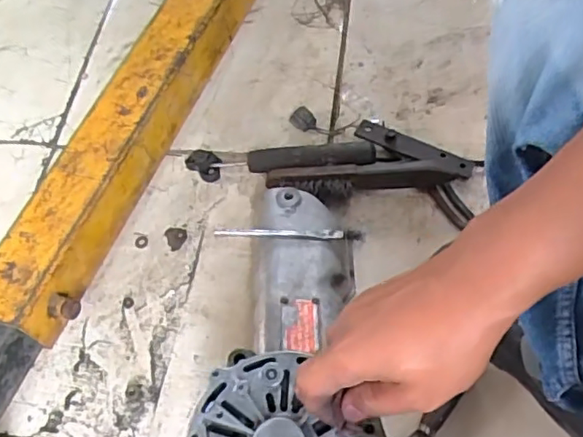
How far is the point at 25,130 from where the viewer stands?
0.830m

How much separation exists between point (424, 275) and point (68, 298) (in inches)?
15.48

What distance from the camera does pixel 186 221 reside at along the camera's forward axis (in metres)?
0.745

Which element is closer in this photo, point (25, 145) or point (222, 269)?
point (222, 269)

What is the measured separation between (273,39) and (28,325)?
1.822 feet

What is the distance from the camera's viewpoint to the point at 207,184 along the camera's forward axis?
0.767m

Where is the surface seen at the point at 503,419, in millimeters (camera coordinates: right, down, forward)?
(219, 209, 600)

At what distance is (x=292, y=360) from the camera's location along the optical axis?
0.414 meters

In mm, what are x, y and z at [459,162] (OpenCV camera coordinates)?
(207, -70, 726)

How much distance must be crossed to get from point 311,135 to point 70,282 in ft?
1.209

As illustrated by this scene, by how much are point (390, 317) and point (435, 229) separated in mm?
416

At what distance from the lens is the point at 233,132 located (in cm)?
79.9

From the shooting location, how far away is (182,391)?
0.637 meters

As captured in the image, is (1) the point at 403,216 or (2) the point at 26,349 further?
(1) the point at 403,216

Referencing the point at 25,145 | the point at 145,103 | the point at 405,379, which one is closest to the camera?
the point at 405,379

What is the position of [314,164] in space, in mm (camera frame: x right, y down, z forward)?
(28, -67, 730)

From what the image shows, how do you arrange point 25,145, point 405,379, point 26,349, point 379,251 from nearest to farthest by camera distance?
point 405,379 → point 26,349 → point 379,251 → point 25,145

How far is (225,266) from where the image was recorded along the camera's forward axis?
71.3 centimetres

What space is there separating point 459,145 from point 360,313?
19.09 inches

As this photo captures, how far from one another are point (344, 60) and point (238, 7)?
18.4cm

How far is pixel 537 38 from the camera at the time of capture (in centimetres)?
33.3

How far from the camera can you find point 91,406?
2.077 ft

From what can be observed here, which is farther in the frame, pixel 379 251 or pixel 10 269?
pixel 379 251
